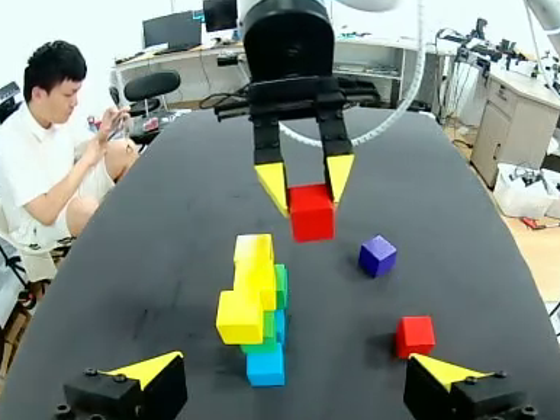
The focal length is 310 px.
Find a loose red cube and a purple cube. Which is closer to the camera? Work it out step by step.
Loose red cube: pixel (414, 334), depth ≈ 26.0 cm
Purple cube: pixel (377, 256), depth ≈ 32.8 cm
Depths: 26.0 < 32.8
Answer: loose red cube
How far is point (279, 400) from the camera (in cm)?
25.0
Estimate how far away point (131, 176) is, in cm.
52.6
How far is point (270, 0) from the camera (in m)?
0.168
